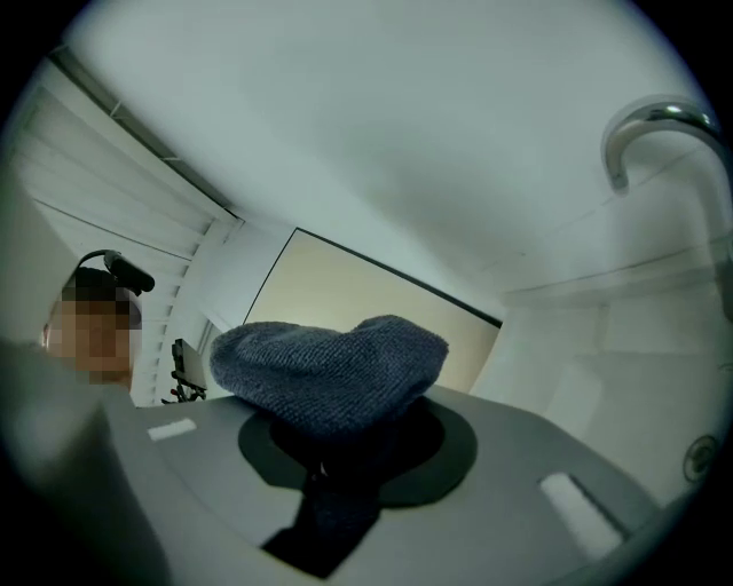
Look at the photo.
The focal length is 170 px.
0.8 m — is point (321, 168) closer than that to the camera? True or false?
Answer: True
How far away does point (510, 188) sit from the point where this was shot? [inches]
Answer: It's 7.5 in away.
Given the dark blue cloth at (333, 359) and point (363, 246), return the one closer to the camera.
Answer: Looks like the dark blue cloth at (333, 359).
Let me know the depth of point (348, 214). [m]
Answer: That's 0.598 m.
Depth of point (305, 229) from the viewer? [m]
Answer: Maybe 1.035 m.
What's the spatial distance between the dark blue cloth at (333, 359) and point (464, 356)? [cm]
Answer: Best guess: 80.7 cm.
